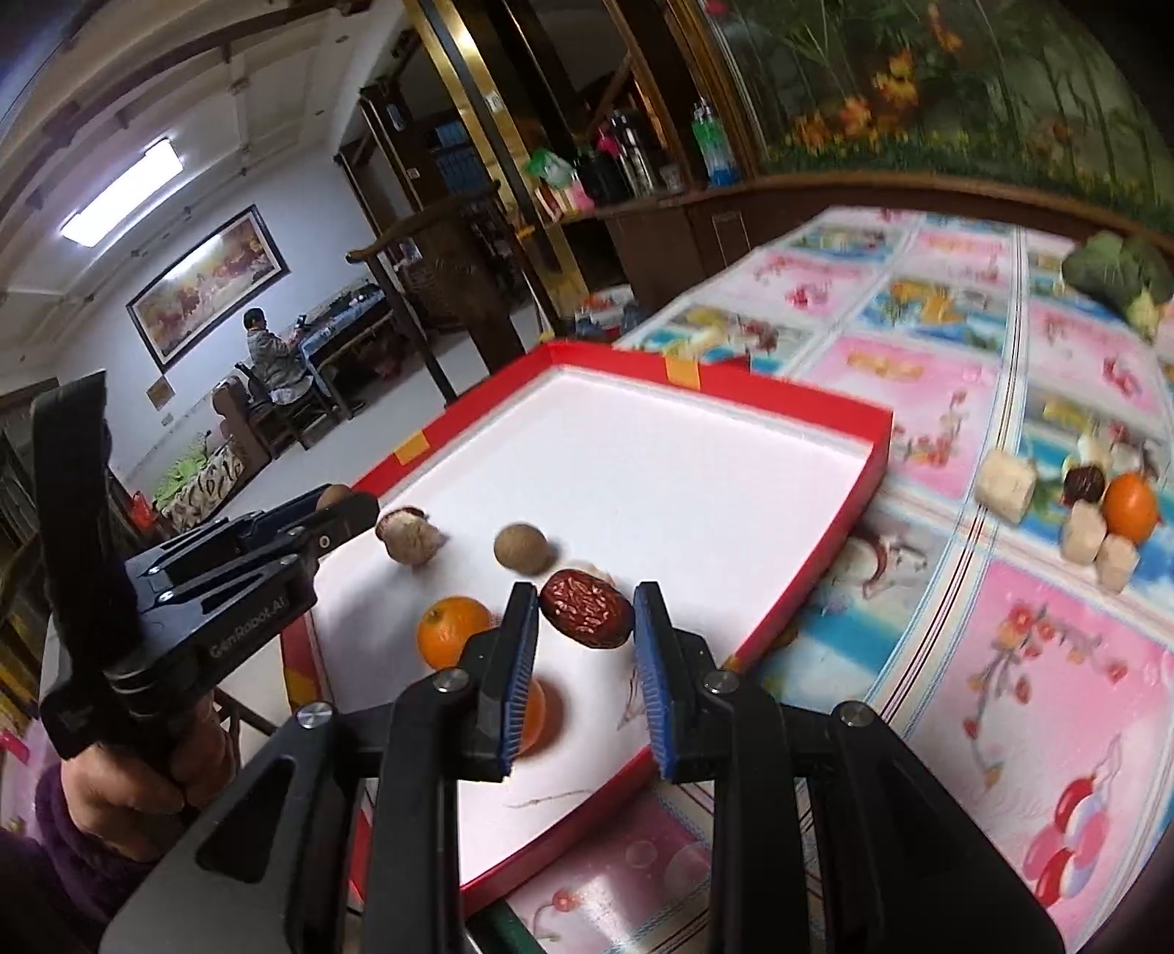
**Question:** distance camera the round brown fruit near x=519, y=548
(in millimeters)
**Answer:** 187 millimeters.

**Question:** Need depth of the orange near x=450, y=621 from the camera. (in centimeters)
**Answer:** 15.7 centimeters.

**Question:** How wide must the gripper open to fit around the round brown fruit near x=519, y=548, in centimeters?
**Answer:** 2.6 centimeters.

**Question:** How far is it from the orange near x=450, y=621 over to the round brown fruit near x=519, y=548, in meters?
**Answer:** 0.044 meters.

